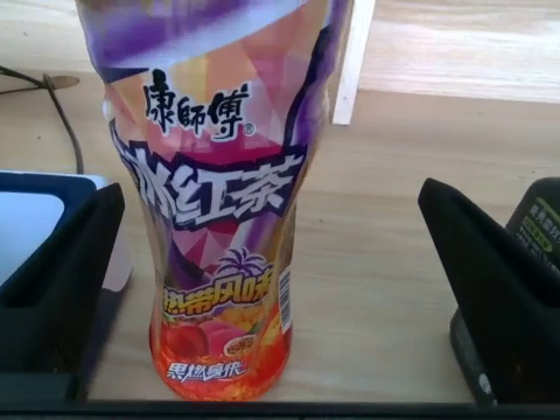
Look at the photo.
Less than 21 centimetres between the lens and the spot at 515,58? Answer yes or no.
no
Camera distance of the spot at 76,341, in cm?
8.2 centimetres
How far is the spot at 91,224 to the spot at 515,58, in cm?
49.5 centimetres
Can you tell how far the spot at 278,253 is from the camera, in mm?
119 millimetres
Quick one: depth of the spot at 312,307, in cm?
21.8 centimetres
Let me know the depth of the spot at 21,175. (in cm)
17.6 centimetres
